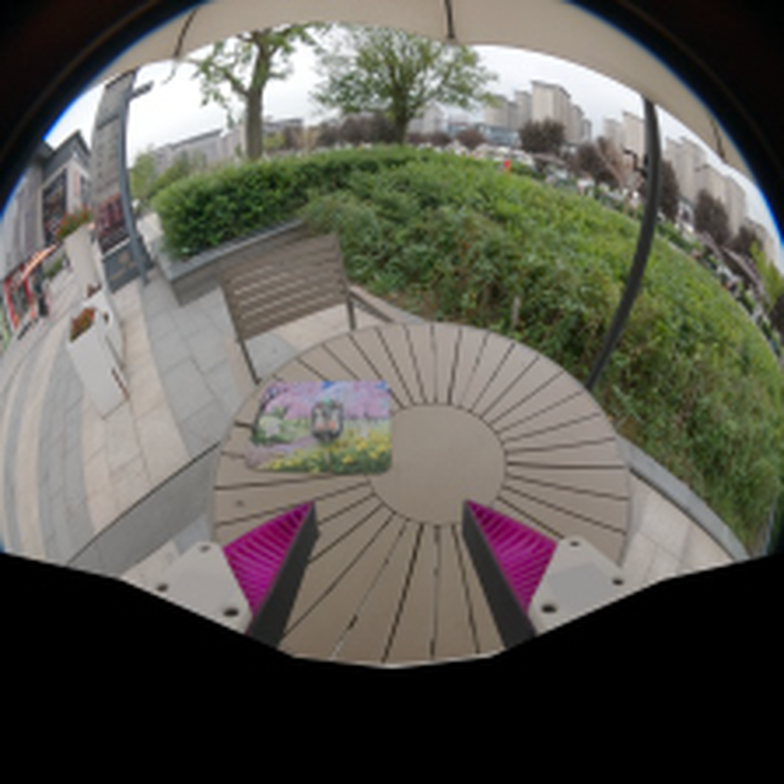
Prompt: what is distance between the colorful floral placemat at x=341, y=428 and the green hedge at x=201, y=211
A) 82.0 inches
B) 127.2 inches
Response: B)

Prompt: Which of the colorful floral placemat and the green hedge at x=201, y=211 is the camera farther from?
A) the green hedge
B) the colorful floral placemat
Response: A)

